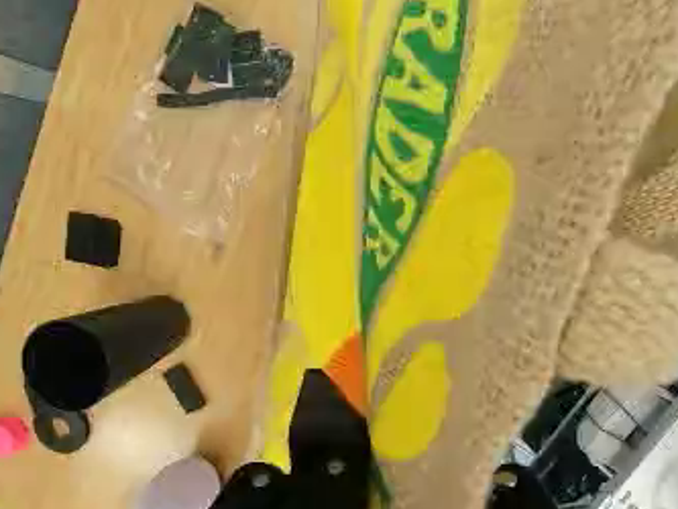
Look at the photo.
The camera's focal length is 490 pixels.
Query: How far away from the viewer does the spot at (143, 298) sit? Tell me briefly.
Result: Estimated at 57.3 centimeters.
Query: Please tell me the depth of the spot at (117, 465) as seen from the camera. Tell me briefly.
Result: Roughly 63.7 centimeters from the viewpoint.
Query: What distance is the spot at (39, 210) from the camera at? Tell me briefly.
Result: Roughly 62.5 centimeters.
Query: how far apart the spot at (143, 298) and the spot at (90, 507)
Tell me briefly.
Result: Estimated: 30.9 centimeters.
